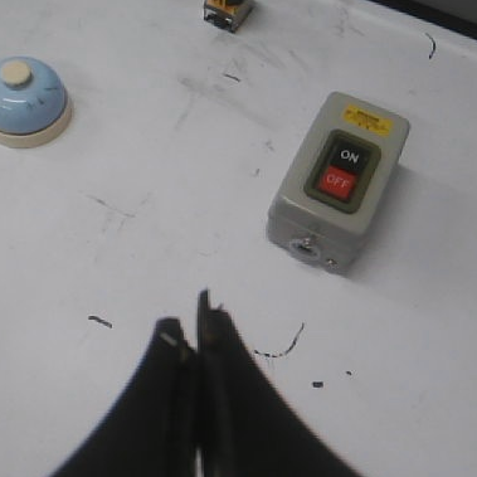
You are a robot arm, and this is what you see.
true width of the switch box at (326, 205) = 5 centimetres
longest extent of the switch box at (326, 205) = 11 centimetres
